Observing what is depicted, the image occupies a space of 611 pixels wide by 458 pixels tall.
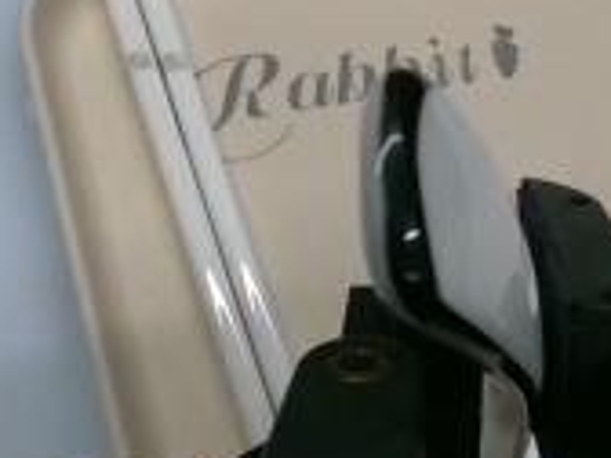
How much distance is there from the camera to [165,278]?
0.181m

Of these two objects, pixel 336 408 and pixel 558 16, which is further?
pixel 558 16

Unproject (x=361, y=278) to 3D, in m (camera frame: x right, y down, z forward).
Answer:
(0.014, 0.011, 0.184)

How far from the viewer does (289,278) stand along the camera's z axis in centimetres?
18.3

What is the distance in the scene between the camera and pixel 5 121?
200 millimetres

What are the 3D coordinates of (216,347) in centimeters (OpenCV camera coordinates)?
(-1.8, 2.5, 17.3)

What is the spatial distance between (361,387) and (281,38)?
16.0cm

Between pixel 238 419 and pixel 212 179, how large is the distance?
58 mm

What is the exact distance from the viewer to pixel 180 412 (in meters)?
0.166

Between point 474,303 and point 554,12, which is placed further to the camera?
point 554,12

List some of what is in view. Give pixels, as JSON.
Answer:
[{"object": "white spoon", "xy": [441, 223]}]

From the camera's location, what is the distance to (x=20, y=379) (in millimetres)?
170

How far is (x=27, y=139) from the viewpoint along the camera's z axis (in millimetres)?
198

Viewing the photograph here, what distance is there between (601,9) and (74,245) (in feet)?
0.562

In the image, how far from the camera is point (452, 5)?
0.231 m

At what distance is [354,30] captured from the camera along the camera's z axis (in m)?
0.222

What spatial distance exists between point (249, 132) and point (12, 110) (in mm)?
55
